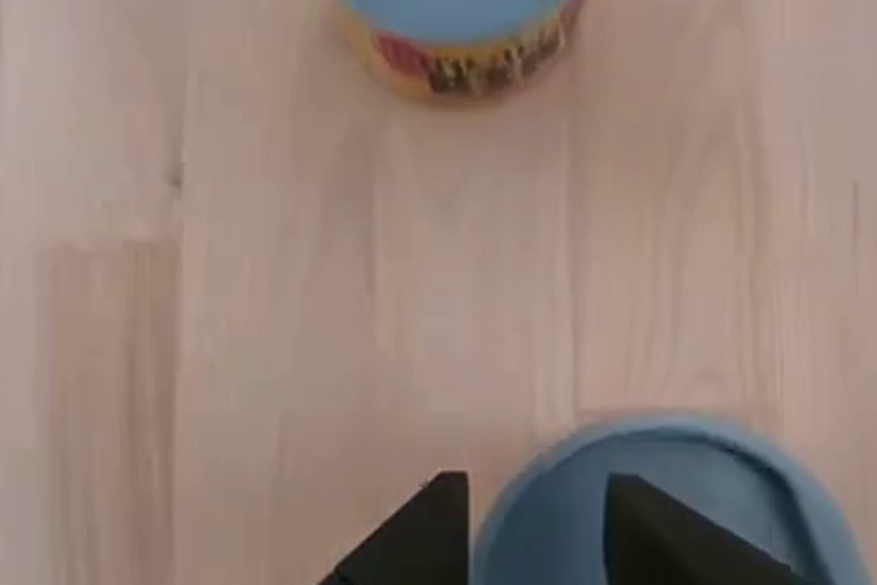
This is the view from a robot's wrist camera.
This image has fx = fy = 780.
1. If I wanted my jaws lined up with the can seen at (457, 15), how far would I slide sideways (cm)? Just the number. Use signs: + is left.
1.2
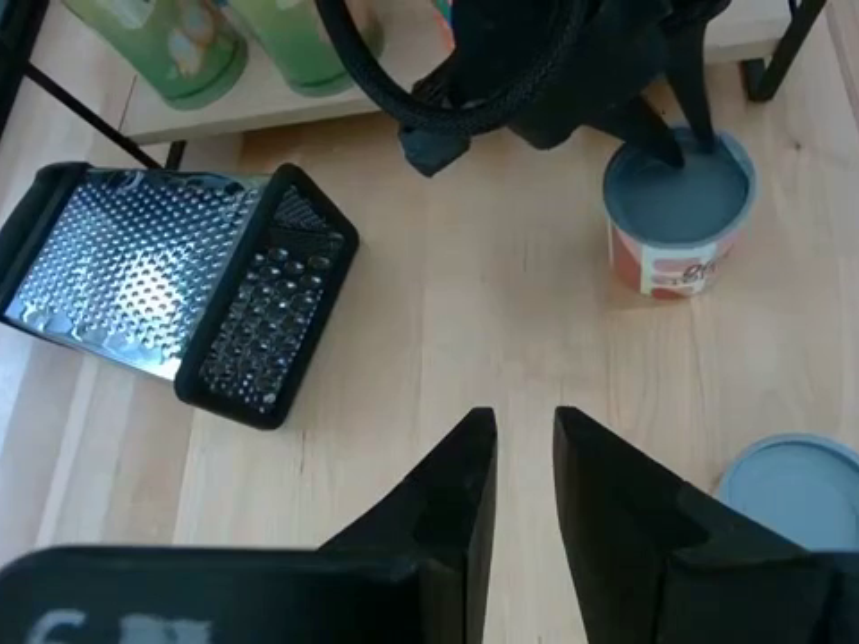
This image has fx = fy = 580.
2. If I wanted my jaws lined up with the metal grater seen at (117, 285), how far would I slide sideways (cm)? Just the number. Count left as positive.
19.5
